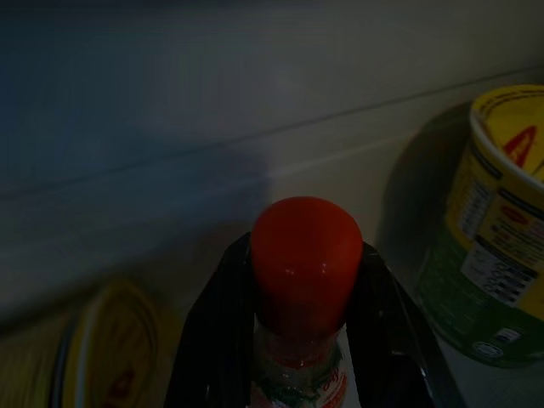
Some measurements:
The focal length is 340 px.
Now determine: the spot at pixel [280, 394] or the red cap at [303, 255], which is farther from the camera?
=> the spot at pixel [280, 394]
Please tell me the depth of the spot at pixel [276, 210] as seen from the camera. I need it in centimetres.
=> 8.4 cm
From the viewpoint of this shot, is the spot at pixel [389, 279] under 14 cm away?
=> yes
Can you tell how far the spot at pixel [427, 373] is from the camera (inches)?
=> 2.4 in
